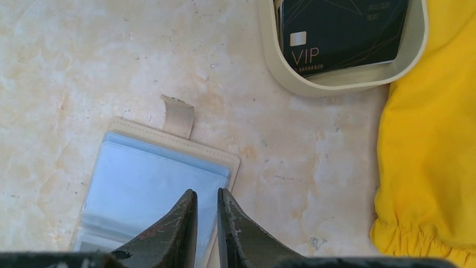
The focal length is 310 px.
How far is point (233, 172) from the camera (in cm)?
23.5
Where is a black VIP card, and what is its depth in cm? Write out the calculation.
Location: (342, 23)
Edges: (281, 37), (403, 20)
Apparent size = √((403 − 281)² + (37 − 20)²) = 123 px
True size ≈ 8.6 cm
Depth = focal length × true size ÷ apparent size = 310 × 8.6 ÷ 123 = 21.7 cm
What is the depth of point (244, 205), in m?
0.24
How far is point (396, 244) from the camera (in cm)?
22.2
